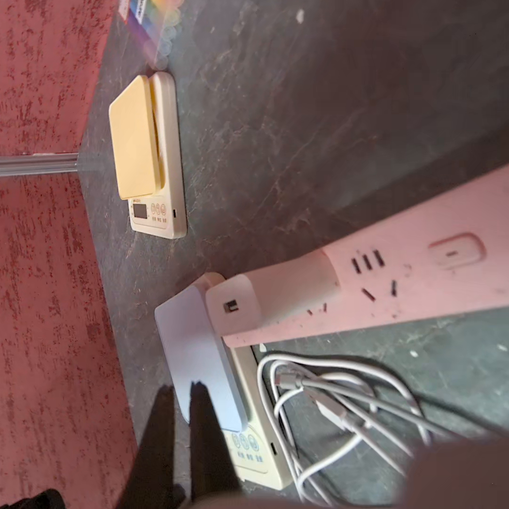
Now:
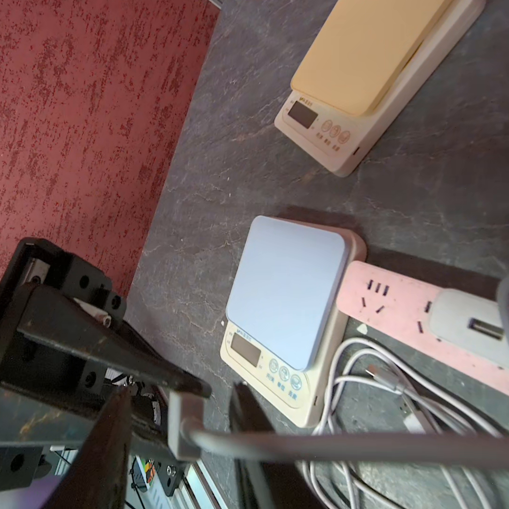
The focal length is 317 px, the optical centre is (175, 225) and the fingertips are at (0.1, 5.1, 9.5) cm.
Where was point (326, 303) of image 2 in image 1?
[217, 350]
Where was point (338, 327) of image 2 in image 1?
[245, 362]
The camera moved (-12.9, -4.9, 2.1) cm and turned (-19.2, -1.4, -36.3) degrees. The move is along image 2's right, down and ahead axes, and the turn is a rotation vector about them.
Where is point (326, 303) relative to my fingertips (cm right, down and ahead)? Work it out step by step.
Match in image 1: (217, 350)
Lens distortion: small
Corrected for the turn = (217, 350) rotated by (19.2, 1.4, 36.3) degrees = (176, 247)
Parallax in x = 176 − 326 = -150 px
Pixels from centre = 176 − 175 = 1 px
Depth = (focal length × move right − pixels from centre × move ahead) / parallax = (317 × (-12.9) − 1 × 2.1) / (-150) = (-4089.3 − 2.1) / (-150) = -4091.4 / (-150) = 27.3 cm
Right of the camera ≈ 13.0 cm
Down from the camera ≈ 6.3 cm
From the fingertips = (right, down, depth) − fingertips = (13.0, 6.3, 27.3) − (0.1, 5.1, 9.5) = (12.9, 1.2, 17.8) cm
Would closing now pinch that exact spot? no
